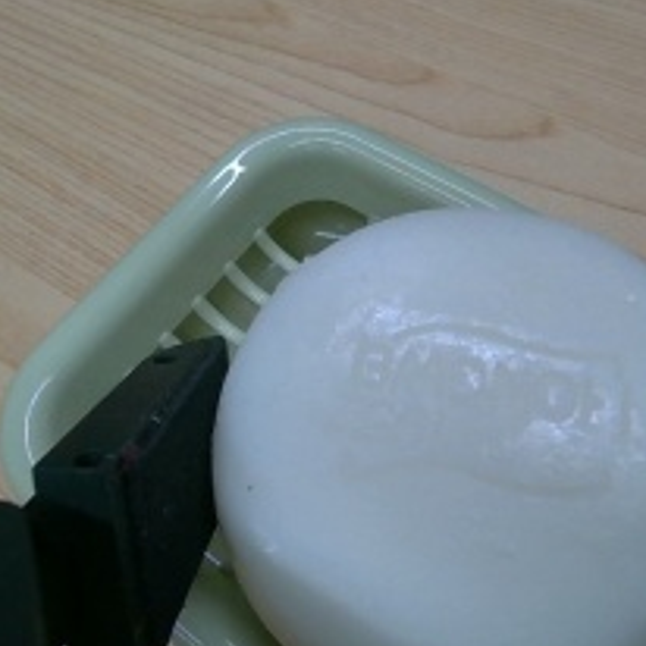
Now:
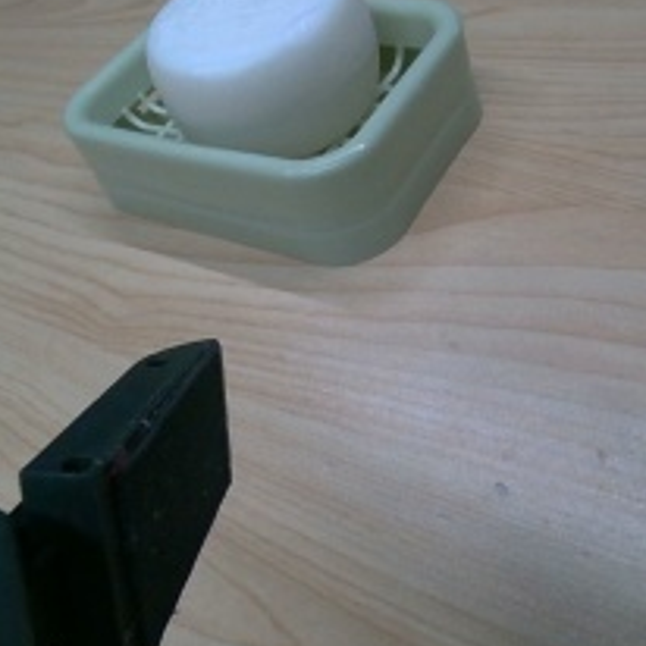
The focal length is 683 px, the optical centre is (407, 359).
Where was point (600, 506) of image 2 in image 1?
out of view
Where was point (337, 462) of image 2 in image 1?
out of view
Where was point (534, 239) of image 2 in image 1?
out of view
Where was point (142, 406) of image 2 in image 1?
on the gripper
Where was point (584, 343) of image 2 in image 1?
out of view
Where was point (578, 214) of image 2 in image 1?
out of view
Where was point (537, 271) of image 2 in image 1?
out of view
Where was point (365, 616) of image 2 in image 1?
out of view
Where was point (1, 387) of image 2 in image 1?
out of view
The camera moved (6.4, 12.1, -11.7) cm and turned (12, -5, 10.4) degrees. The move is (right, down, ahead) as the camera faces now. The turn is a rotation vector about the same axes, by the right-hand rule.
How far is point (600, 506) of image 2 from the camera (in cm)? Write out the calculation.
Match in image 1: out of view, so can't triangulate
Depth ≈ 14.2 cm
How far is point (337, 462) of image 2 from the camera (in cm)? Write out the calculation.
Match in image 1: out of view, so can't triangulate
Depth ≈ 16.2 cm
